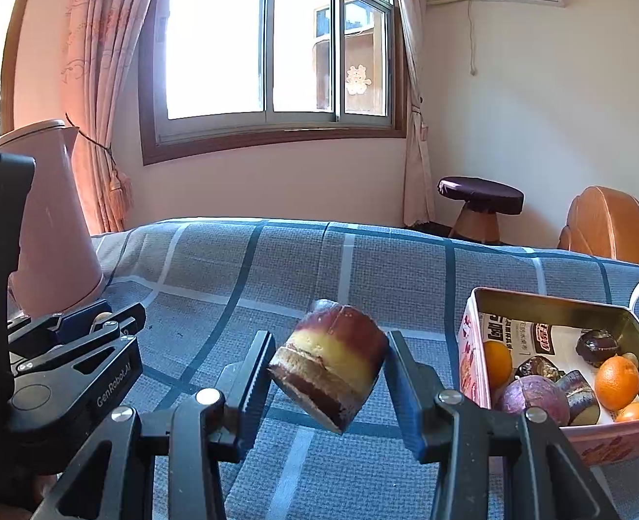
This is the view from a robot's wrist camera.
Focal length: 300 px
range to point column 300, row 513 (metres) = 0.12
depth to point column 287, row 315 (metres) = 0.27
point column 416, row 178 distance from lens (metres) = 2.20
